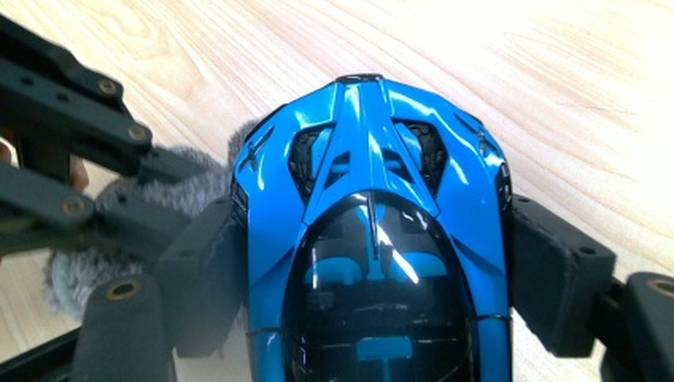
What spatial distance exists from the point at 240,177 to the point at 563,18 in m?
0.25

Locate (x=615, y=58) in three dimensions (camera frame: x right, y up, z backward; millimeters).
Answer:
(170, 81, -209)

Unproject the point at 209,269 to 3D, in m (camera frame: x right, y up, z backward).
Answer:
(-0.023, -0.014, -0.062)

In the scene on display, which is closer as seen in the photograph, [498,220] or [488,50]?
[498,220]

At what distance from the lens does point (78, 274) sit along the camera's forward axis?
0.359 ft

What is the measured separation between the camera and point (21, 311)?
0.637ft

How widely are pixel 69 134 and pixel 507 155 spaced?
0.20 meters

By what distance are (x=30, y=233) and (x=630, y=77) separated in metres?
0.29

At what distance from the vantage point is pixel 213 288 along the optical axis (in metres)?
0.07

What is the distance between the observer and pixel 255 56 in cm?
24.8

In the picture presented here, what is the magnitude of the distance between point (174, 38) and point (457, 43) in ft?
0.69

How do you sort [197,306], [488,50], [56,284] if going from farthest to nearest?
[488,50]
[56,284]
[197,306]

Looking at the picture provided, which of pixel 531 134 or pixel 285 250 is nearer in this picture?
pixel 285 250

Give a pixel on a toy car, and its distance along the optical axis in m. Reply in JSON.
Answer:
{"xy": [374, 239], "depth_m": 0.067}

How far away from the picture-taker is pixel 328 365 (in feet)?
0.21

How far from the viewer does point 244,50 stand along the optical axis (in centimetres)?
25.2

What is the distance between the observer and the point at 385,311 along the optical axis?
0.211ft

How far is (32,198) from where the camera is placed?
3.48 inches
